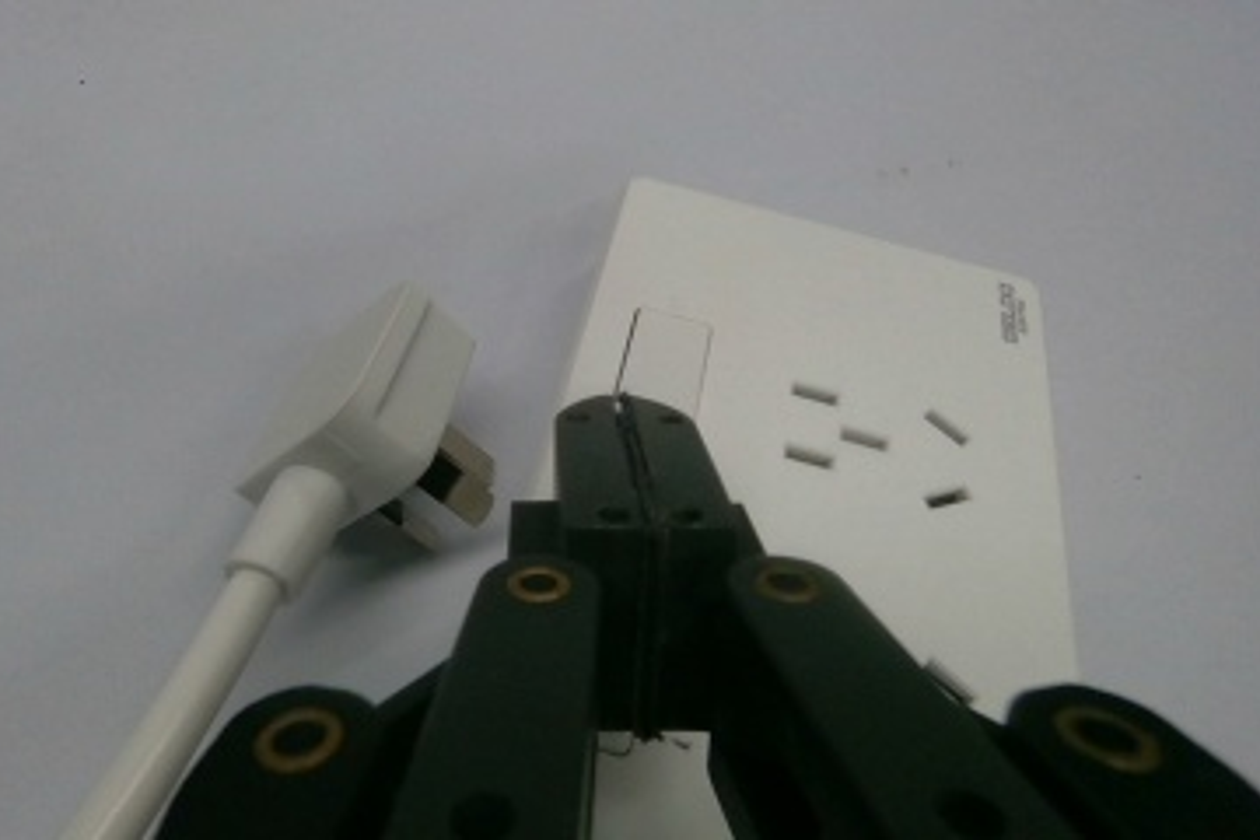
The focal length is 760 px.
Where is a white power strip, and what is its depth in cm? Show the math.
Location: (845, 351)
Edges: (624, 214), (1062, 540)
Size in pixels = sqrt((1062 - 624)**2 + (540 - 214)**2) = 546 px
True size ~ 9.4 cm
Depth = focal length * true size / size in pixels = 760 * 9.4 / 546 = 13.1 cm
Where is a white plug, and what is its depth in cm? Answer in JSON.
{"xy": [362, 442], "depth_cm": 10.7}
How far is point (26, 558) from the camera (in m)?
0.13
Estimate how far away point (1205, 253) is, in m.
0.19
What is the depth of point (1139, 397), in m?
0.17
